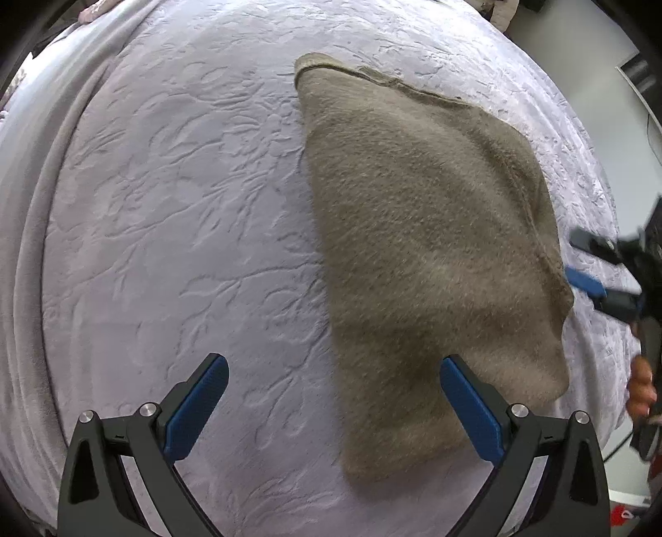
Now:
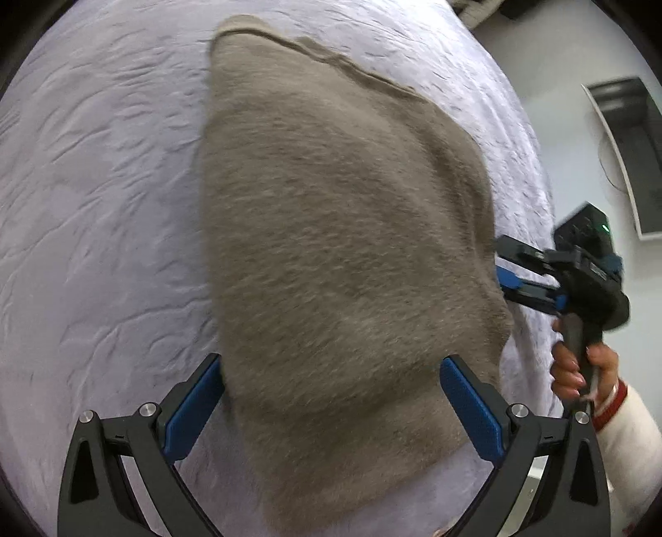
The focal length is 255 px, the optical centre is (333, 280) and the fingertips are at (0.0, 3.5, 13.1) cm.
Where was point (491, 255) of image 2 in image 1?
[554, 236]
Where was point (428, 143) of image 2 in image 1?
[478, 142]
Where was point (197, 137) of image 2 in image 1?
[300, 147]
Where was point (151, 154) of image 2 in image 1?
[264, 159]
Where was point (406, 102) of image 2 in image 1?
[454, 110]
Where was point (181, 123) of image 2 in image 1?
[284, 137]
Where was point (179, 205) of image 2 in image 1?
[292, 195]
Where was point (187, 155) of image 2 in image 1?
[293, 159]
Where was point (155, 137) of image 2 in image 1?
[265, 147]
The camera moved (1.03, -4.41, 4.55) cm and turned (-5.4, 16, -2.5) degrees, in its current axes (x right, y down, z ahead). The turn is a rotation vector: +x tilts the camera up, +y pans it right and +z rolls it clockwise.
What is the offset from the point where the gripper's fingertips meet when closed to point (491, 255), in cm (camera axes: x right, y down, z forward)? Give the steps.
Match in image 1: (554, 236)
Lens distortion: too large to triangulate
Depth ≈ 16.9 cm
Right of the camera ≈ 12.2 cm
Down from the camera ≈ -1.9 cm
Offset = (right, down, depth) - fingertips = (12.2, -1.9, 16.9) - (0.0, 3.5, 13.1) = (12.2, -5.4, 3.8) cm
Between the fingers? no
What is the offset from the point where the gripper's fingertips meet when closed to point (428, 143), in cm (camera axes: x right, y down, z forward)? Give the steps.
Match in image 1: (478, 142)
Lens distortion: too large to triangulate
Depth ≈ 14.6 cm
Right of the camera ≈ 6.4 cm
Down from the camera ≈ -9.2 cm
Offset = (right, down, depth) - fingertips = (6.4, -9.2, 14.6) - (0.0, 3.5, 13.1) = (6.4, -12.7, 1.5) cm
Between the fingers? no
